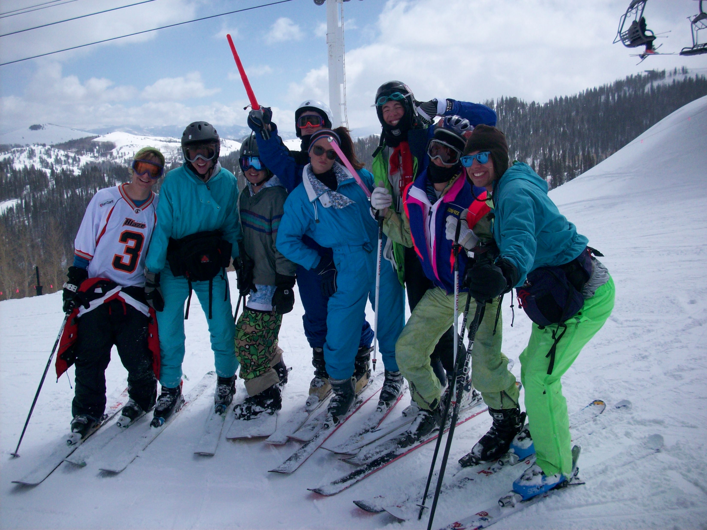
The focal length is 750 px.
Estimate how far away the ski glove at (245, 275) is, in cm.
462.0
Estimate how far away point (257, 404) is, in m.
4.555
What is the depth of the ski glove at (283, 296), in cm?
437.4
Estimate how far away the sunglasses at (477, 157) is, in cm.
342.0
